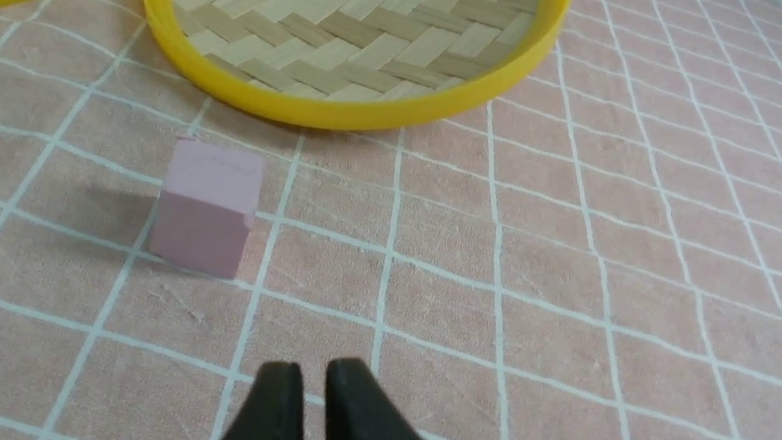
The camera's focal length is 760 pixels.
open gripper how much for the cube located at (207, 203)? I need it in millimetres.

Looks like 33 mm.

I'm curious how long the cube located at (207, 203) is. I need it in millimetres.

46 mm or so.

